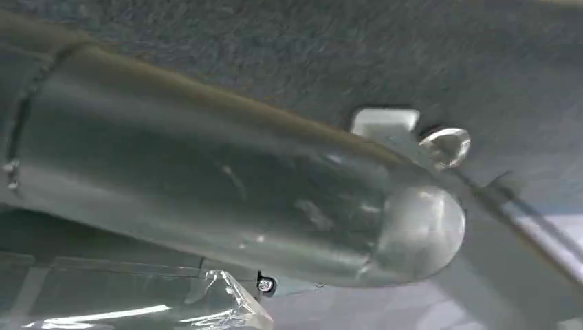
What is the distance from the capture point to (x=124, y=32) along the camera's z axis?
823 millimetres

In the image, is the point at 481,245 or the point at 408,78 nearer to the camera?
the point at 481,245

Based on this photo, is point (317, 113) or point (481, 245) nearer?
point (481, 245)

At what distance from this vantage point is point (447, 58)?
114.5 centimetres

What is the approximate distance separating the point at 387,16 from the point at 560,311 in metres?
0.914

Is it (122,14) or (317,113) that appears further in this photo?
(317,113)

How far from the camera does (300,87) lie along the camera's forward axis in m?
1.068

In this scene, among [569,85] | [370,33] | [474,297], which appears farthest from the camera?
[569,85]

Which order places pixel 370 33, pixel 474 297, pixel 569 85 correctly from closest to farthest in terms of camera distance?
pixel 474 297 → pixel 370 33 → pixel 569 85

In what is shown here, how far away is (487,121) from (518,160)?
1.606 ft

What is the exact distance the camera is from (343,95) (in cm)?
113.5

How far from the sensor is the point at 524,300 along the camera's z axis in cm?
64.3

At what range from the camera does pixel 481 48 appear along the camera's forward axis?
3.790ft

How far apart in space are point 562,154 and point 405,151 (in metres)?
1.320

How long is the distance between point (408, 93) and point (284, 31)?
1.905 feet

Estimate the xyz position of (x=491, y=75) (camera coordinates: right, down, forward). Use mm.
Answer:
(855, -390, 1260)

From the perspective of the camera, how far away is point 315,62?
40.18 inches

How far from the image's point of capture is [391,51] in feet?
3.502

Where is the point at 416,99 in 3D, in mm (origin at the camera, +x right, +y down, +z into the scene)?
(521, -283, 1236)

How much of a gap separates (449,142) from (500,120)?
27.8cm

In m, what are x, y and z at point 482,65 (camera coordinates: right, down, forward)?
(0.785, -0.418, 1.212)

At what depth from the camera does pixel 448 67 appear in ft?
3.852

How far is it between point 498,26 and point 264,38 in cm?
89.6
